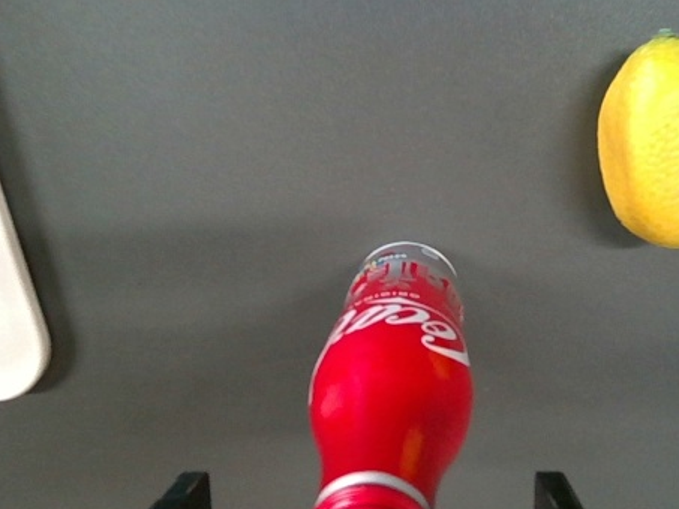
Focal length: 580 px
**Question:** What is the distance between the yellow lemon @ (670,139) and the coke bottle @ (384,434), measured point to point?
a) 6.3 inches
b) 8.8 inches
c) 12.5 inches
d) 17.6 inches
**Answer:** a

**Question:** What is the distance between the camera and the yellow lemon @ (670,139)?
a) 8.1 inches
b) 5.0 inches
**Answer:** a

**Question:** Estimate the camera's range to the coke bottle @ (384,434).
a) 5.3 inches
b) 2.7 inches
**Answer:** a

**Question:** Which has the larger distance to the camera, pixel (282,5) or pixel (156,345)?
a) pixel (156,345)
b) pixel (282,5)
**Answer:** a

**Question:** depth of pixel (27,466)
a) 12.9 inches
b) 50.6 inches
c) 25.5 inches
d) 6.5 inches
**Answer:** a

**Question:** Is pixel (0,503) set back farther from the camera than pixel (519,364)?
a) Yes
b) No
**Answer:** a

